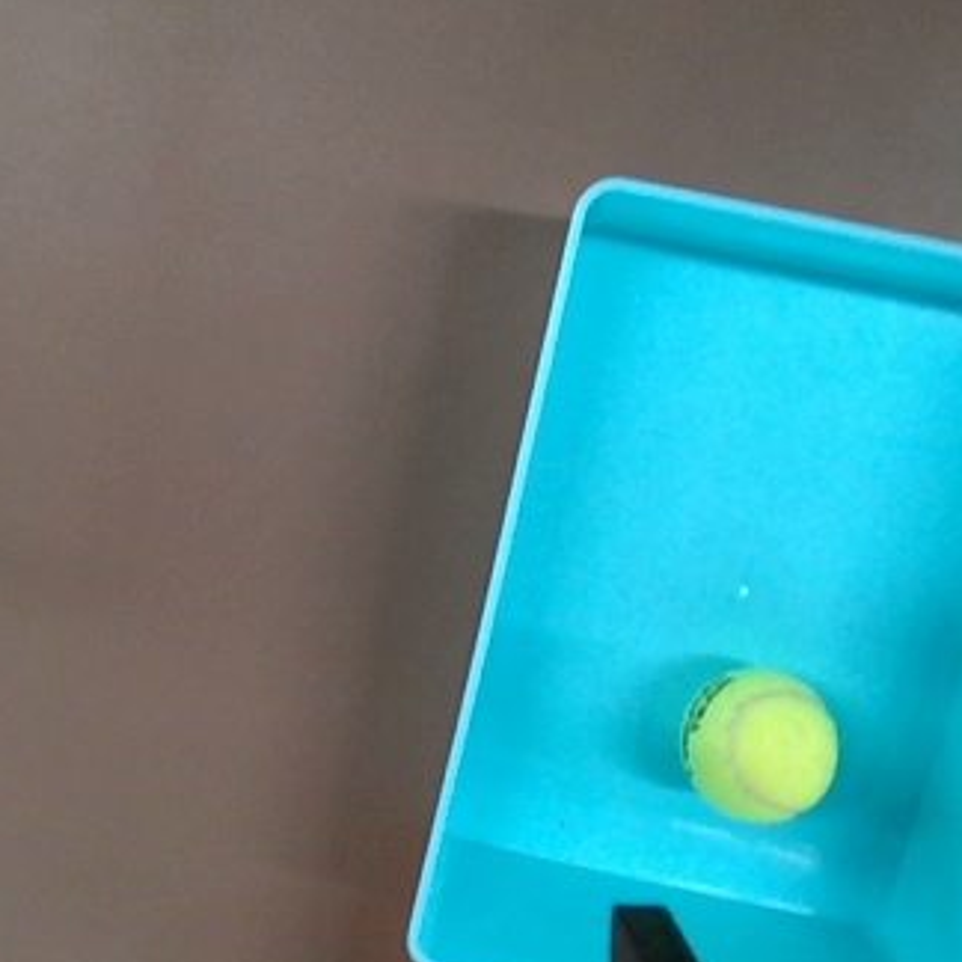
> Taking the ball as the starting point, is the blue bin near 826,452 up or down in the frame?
up
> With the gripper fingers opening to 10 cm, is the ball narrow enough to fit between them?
yes
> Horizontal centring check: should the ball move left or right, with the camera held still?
left
